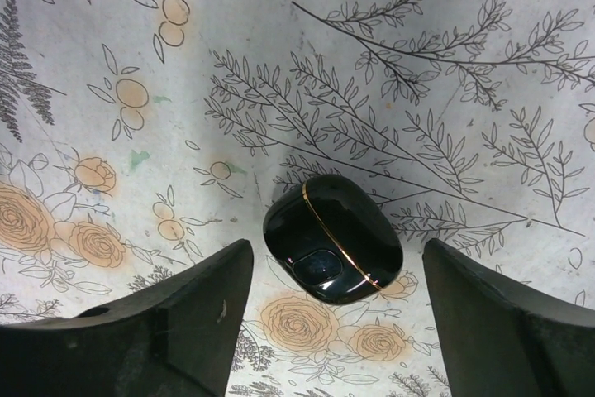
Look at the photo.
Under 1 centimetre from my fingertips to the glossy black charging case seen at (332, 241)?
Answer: No
